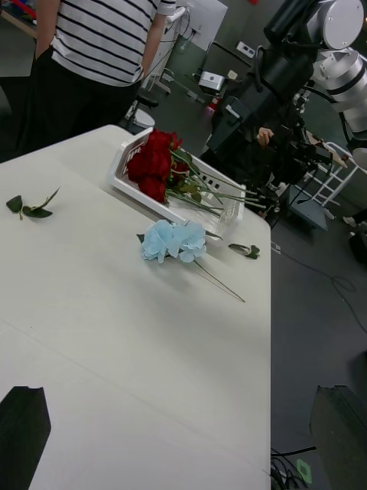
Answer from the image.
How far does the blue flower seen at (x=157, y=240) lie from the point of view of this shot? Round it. about 65 cm
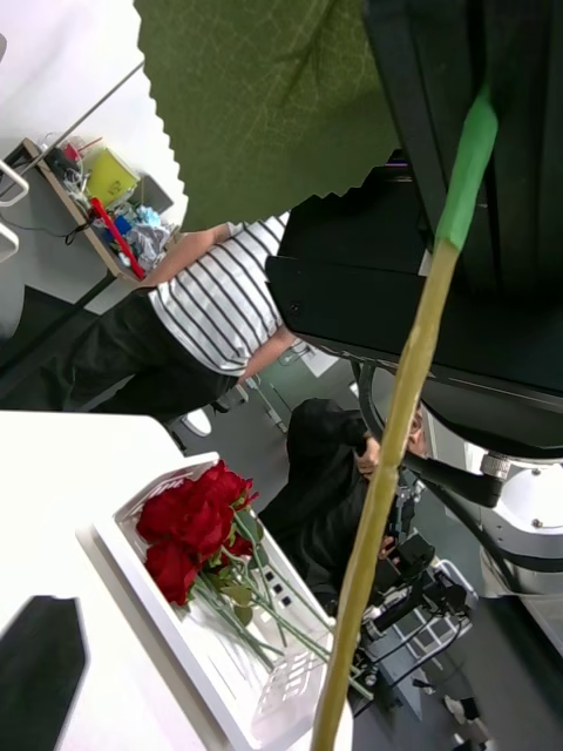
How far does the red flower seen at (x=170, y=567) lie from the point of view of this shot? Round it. about 60 cm
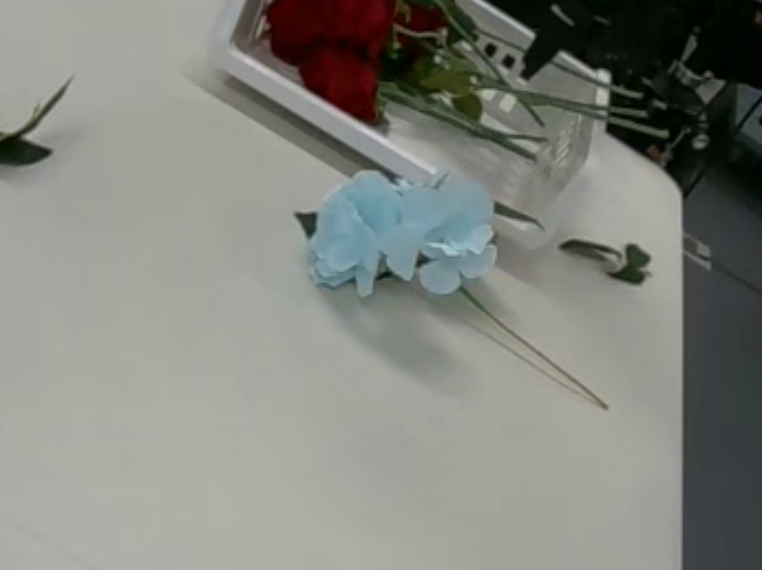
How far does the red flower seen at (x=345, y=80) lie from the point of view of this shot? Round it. about 80 cm
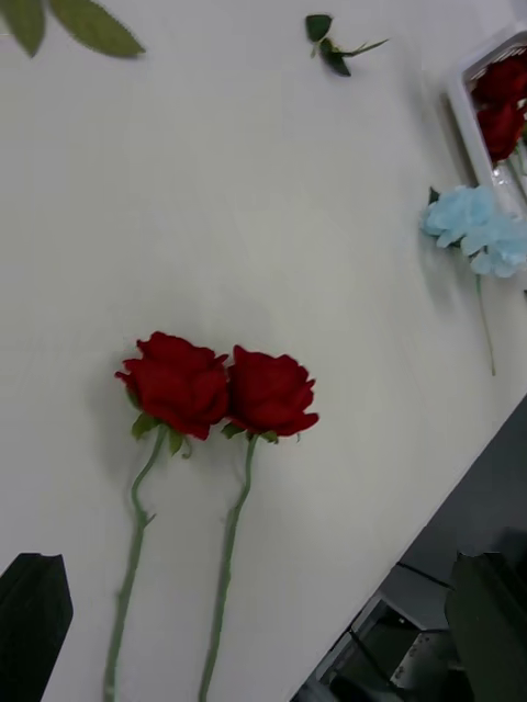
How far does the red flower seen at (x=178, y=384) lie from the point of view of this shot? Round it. about 30 cm
